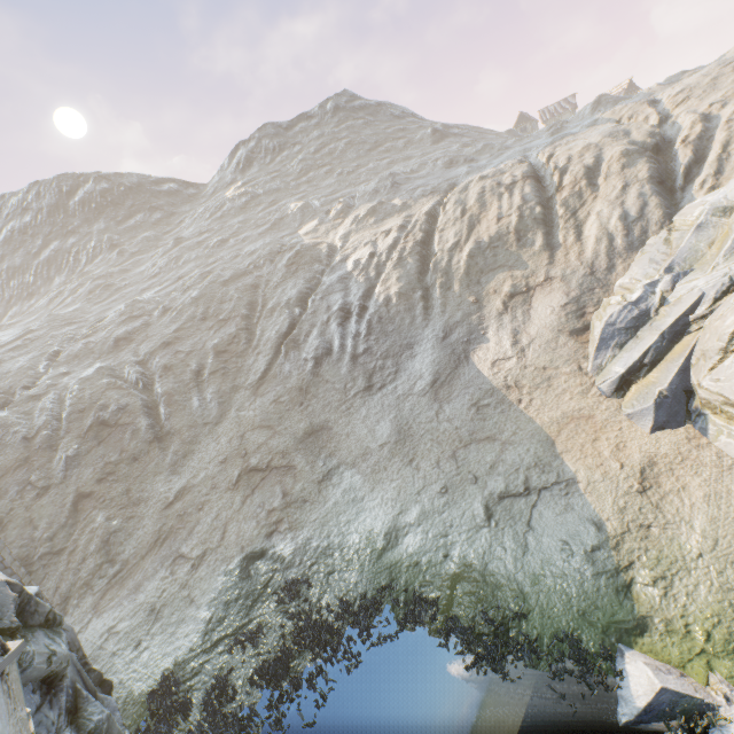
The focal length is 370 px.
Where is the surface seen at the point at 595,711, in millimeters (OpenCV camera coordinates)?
(4837, 7285, 7758)

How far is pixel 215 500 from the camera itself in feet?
61.9

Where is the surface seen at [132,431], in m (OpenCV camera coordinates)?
(-15.62, 4.31, 24.44)

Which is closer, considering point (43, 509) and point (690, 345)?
point (690, 345)

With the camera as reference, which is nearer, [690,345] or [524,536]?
[524,536]

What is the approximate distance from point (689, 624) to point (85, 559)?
2388 cm

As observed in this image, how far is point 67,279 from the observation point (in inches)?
2894

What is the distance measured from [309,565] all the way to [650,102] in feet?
154

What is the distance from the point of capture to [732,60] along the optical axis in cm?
2997

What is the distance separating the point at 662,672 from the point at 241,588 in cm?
1304

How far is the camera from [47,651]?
864cm

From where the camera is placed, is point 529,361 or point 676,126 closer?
point 529,361

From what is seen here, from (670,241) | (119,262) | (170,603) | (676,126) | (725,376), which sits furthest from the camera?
(119,262)

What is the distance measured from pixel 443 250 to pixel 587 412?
60.7ft

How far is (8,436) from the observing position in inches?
995

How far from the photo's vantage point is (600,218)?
22.4 m

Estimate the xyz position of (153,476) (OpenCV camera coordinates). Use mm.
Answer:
(-12785, 6547, 21938)

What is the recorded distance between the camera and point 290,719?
389 inches

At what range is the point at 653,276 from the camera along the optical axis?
1727 centimetres

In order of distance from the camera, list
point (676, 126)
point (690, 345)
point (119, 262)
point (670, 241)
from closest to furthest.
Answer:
1. point (690, 345)
2. point (670, 241)
3. point (676, 126)
4. point (119, 262)

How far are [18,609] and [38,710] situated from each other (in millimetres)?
2377

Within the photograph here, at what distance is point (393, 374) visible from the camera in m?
22.6

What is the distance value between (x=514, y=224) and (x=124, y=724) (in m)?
31.9
